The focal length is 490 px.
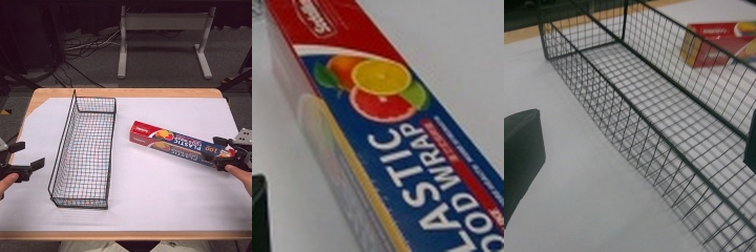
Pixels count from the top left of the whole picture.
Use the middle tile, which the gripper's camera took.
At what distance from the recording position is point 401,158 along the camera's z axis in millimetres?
201

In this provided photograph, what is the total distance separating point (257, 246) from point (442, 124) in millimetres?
141

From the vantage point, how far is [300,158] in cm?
27.7

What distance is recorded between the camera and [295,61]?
260 mm

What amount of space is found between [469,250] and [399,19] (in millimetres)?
259

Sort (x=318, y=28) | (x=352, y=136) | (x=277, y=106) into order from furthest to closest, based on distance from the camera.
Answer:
(x=277, y=106) → (x=318, y=28) → (x=352, y=136)

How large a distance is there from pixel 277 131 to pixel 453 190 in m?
0.140

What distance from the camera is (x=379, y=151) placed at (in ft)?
0.668

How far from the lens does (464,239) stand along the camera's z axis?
0.171m

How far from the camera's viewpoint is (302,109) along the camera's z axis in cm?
27.3

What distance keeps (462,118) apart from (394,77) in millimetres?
79

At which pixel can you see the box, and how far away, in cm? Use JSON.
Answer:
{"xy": [439, 183], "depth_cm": 19.0}

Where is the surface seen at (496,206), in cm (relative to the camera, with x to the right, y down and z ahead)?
(4.4, 3.0, 18.2)

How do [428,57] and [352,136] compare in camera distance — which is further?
[428,57]

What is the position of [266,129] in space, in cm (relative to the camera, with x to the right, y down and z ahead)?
(-6.7, 0.2, 29.5)

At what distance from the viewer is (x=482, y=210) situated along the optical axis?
18.1 centimetres

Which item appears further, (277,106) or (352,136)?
(277,106)

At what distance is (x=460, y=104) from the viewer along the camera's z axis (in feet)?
1.034
